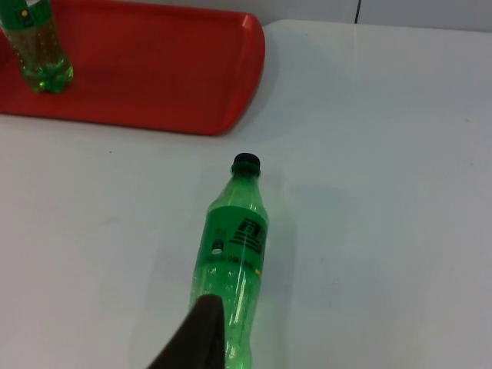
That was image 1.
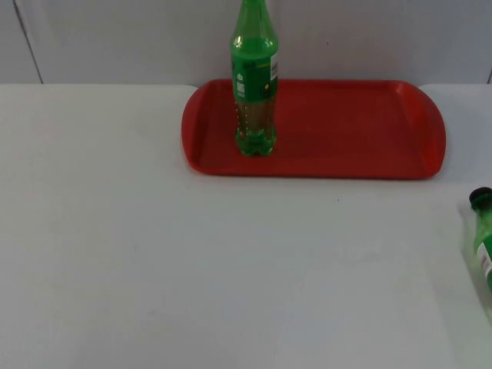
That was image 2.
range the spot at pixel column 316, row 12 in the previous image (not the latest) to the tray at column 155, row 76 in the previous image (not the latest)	27.2 cm.
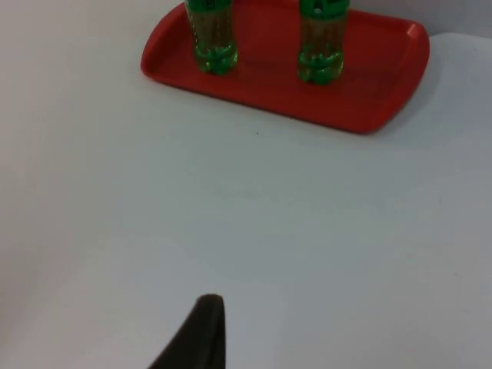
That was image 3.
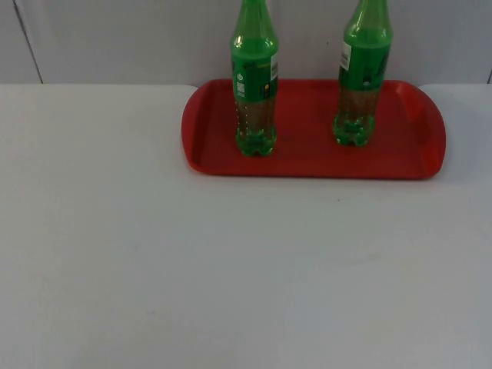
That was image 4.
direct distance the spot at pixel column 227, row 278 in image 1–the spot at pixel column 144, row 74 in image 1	36.3 cm.
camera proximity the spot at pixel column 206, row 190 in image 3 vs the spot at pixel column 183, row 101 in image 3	The spot at pixel column 206, row 190 in image 3.
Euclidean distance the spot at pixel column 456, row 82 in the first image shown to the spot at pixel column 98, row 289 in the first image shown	51.9 cm.
